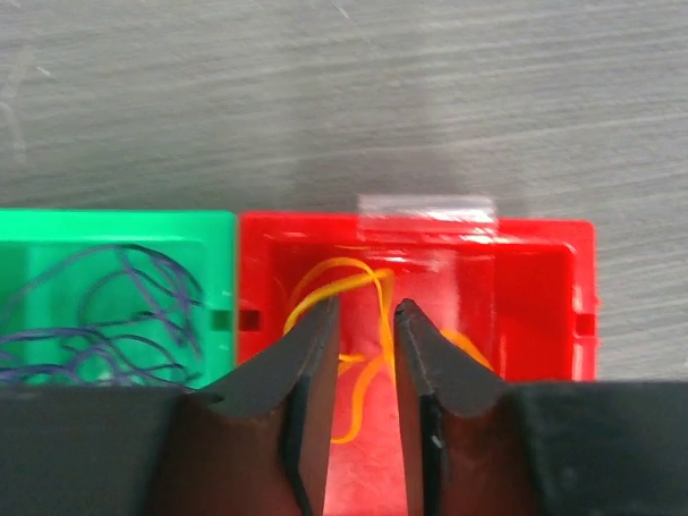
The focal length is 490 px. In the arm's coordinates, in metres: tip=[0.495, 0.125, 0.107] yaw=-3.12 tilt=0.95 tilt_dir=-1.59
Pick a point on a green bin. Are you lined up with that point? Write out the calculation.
Green bin: pixel (41, 237)
Where the gripper would land if lowered straight down: (356, 302)
Gap right in the image ≈ -0.102 m
Gap up in the image ≈ 0.022 m
Image right, in the arm's axes = (cos(yaw), sin(yaw)) = (cos(-3.12), sin(-3.12)) = (-1.000, -0.022)
Image up, in the arm's axes = (-sin(yaw), cos(yaw)) = (0.022, -1.000)
Move = gap right × image right + gap up × image up = -0.102 × (-1.000, -0.022) + 0.022 × (0.022, -1.000) = (0.102, -0.020) m
Target = tip + move = (0.495, 0.125) + (0.102, -0.020) = (0.597, 0.105) m
Length of the move = √(0.102² + (-0.020)²) = 0.104 m
Lined up (within 0.02 m)? 0.104 ≥ 0.02, so no
